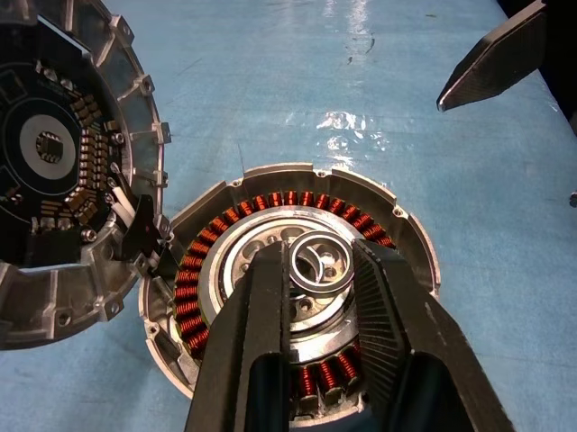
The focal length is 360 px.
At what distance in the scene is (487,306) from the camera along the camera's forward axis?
13.6 cm

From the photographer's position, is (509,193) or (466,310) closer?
(466,310)

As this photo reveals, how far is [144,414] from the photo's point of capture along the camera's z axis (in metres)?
0.118

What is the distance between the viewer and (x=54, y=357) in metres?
0.133

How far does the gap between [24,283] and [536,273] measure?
6.87 inches

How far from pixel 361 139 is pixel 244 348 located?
17.4 cm

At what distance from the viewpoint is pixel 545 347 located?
125 millimetres

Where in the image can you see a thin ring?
(322,261)

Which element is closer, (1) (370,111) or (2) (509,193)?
(2) (509,193)

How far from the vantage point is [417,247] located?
0.120 metres

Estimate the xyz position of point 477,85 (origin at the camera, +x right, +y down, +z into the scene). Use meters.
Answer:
(0.082, -0.058, 0.152)

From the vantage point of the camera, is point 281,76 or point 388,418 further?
point 281,76

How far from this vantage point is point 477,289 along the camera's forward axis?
0.142 m

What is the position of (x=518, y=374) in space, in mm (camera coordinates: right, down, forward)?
(78, 53, 120)

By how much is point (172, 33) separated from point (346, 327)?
0.337m

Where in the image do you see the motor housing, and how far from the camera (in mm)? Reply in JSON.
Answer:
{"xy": [271, 194], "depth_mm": 144}

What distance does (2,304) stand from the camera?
0.070 metres

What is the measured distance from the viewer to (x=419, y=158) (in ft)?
0.647
